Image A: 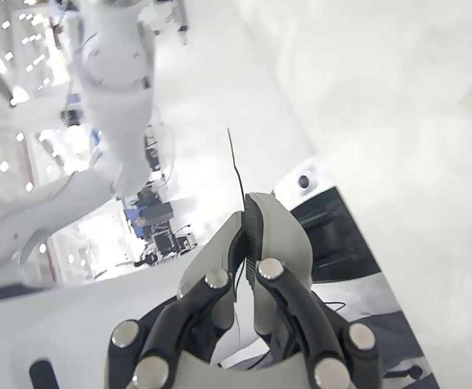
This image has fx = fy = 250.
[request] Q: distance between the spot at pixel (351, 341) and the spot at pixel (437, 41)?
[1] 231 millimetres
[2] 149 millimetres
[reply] 1
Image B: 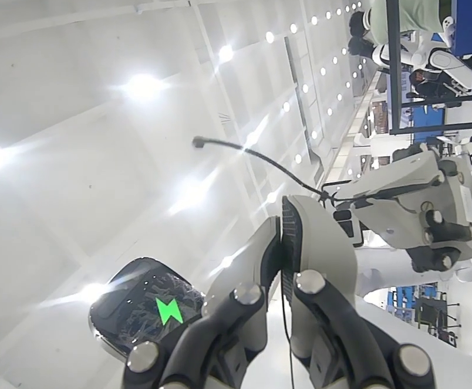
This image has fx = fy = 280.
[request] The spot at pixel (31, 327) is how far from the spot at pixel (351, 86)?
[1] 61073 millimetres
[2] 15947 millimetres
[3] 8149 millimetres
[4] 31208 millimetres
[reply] 3
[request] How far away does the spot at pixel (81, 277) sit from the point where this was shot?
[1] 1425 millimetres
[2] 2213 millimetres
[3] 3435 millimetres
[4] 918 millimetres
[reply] 3
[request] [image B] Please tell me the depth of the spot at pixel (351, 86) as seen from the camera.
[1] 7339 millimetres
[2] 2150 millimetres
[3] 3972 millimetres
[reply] 1
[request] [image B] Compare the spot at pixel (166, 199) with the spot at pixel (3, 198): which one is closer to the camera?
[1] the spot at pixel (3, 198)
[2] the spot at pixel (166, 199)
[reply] 1
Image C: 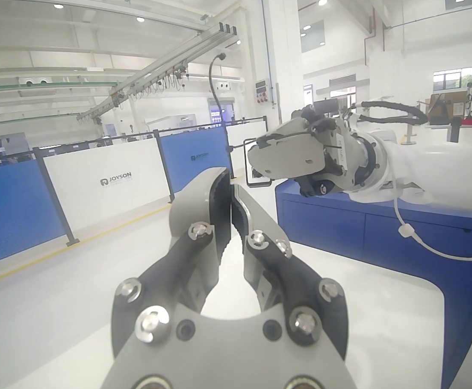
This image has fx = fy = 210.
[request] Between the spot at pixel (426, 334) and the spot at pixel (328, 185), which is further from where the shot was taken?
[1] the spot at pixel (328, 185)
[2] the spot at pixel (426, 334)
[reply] 2
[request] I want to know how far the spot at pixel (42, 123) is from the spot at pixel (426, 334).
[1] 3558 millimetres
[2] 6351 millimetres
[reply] 2
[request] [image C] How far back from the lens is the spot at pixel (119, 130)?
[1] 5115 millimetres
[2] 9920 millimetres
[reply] 1
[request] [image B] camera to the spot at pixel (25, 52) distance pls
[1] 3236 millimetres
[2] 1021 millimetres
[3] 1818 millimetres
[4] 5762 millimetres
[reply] 1
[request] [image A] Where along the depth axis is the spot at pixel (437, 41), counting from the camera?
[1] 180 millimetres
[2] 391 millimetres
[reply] 1
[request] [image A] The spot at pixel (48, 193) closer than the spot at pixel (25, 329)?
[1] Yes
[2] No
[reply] 2
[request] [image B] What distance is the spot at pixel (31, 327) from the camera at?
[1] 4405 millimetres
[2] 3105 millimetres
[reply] 2
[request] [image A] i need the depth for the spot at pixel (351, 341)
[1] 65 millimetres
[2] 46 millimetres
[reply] 1
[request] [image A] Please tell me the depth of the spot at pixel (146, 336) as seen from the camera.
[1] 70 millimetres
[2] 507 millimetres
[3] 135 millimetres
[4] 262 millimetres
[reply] 1
